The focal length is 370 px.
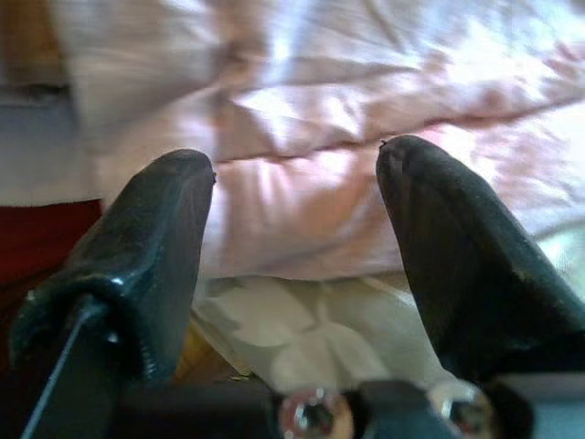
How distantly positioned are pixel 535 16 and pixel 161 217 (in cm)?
12.5

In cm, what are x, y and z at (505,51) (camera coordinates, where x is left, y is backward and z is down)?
(-6.7, -11.1, -5.1)

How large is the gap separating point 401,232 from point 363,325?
49 mm

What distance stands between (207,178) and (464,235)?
68 millimetres

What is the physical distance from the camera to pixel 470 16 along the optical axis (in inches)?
4.17

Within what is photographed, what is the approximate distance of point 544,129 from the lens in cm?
11.6

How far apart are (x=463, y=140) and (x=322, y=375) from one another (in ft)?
0.325

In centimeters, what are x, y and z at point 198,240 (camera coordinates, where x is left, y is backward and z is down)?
(2.4, -9.8, 0.6)

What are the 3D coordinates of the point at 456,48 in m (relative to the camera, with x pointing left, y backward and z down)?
(-0.050, -0.107, -0.050)

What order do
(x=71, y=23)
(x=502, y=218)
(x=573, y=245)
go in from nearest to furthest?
(x=502, y=218)
(x=71, y=23)
(x=573, y=245)

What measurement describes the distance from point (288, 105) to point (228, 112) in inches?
0.67

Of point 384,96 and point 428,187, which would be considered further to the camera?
point 384,96

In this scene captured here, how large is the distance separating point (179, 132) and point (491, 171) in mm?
95

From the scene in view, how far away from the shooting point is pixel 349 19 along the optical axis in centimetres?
9.7

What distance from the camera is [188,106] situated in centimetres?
10.3

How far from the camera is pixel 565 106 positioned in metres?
0.118

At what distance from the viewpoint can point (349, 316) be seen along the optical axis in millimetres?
133

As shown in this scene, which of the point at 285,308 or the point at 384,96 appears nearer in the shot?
the point at 384,96

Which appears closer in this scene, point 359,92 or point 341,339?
point 359,92

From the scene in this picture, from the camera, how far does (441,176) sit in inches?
2.90

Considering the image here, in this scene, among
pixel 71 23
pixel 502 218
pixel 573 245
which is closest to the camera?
pixel 502 218

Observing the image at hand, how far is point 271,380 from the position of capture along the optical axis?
0.154 meters

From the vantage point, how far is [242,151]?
10.9 cm
